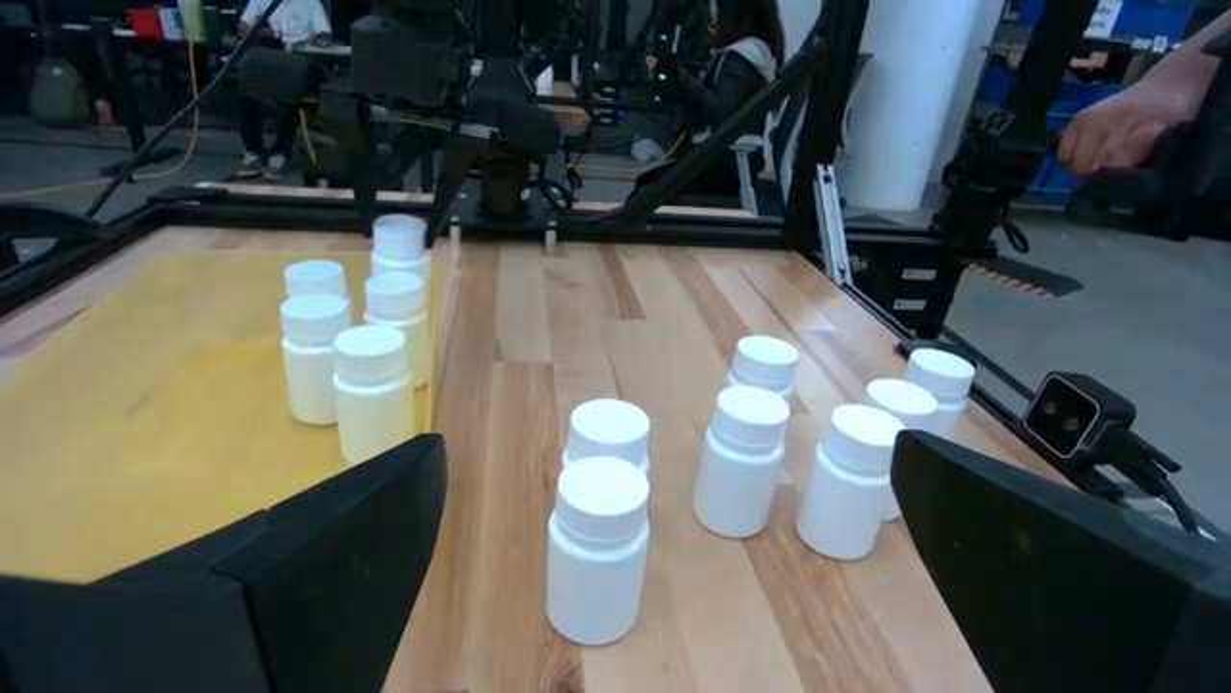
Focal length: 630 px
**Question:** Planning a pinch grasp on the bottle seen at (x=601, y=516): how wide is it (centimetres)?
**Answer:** 3.8 cm

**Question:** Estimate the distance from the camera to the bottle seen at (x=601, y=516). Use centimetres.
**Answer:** 22.6 cm

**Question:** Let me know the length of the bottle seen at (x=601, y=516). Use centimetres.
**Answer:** 7.8 cm

